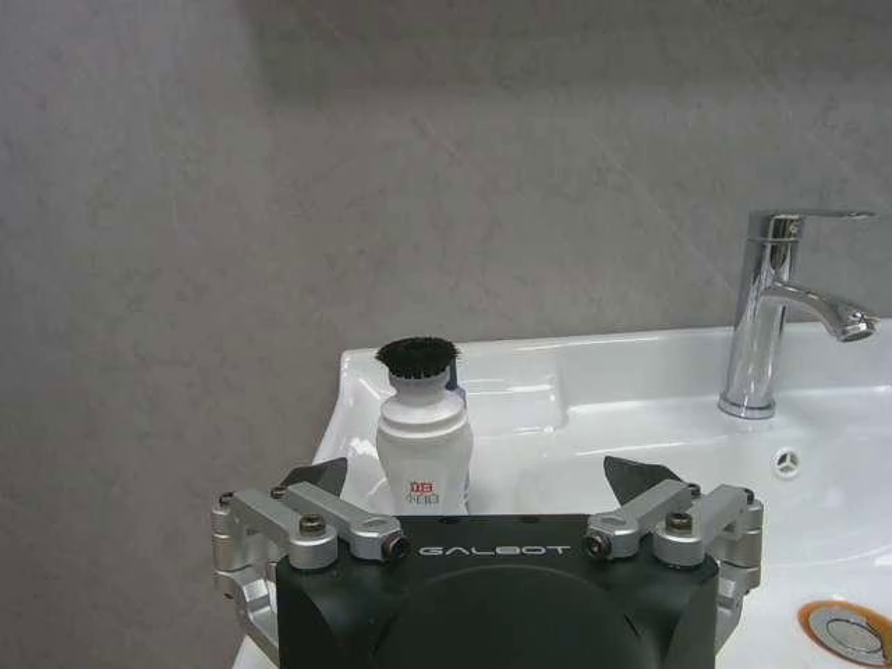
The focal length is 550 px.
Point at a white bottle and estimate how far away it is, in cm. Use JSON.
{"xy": [424, 442], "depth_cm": 23.3}
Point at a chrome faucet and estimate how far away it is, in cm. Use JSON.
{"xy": [775, 308], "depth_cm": 49.2}
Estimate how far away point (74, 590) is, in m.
0.606
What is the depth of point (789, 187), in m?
0.562
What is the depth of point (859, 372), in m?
0.579
